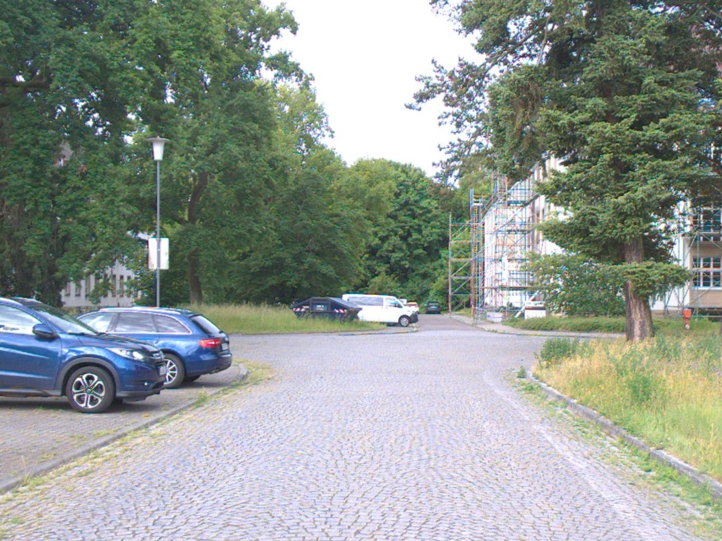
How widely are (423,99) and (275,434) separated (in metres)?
21.0

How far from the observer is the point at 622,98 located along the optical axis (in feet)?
87.9

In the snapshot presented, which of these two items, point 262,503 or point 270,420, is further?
point 270,420

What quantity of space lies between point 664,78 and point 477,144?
248 inches

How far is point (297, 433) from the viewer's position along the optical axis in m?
12.3

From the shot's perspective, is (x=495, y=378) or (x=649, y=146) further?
(x=649, y=146)

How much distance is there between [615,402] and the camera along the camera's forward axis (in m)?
14.9

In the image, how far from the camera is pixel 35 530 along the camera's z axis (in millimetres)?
7312

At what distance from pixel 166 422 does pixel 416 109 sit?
19.1 metres

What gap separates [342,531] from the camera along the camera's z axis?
22.9 ft

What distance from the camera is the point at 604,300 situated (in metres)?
54.7

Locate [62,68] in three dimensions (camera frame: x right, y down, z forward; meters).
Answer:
(-9.32, -6.01, 33.46)

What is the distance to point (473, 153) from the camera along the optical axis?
100ft

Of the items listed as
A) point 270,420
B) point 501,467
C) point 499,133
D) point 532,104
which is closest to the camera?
point 501,467

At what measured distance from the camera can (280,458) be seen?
1031cm

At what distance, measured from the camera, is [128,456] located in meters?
11.3

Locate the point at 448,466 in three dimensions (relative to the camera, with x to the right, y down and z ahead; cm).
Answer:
(84, 180, 996)

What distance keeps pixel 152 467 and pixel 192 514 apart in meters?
2.56

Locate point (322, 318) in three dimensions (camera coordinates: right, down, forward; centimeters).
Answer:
(-204, 241, 5513)

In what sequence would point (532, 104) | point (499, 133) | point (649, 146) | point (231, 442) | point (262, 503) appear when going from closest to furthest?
point (262, 503) → point (231, 442) → point (649, 146) → point (532, 104) → point (499, 133)

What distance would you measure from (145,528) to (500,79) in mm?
21966

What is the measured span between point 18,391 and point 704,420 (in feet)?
31.7

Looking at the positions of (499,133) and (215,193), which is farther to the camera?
(215,193)
